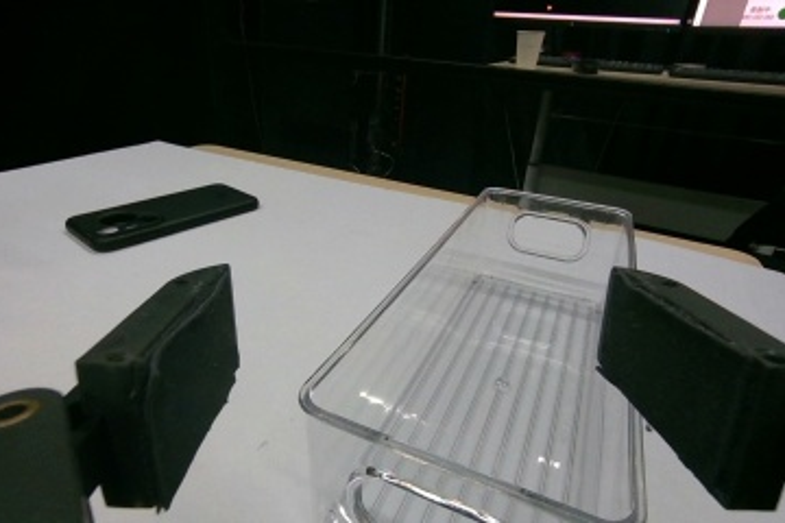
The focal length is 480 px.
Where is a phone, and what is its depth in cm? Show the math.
Pixel: (118, 227)
Edge pixels: (75, 237), (253, 196)
Span in pixels = sqrt((253 - 75)^2 + (237 - 196)^2) = 183 px
Real span: about 16.4 cm
Depth = focal length * real span / span in pixels = 480 * 16.4 / 183 = 43.0 cm
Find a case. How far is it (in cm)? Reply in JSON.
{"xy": [474, 428], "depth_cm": 23.4}
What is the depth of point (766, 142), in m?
1.554
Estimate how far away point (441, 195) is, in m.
0.623
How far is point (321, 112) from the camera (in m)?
1.754
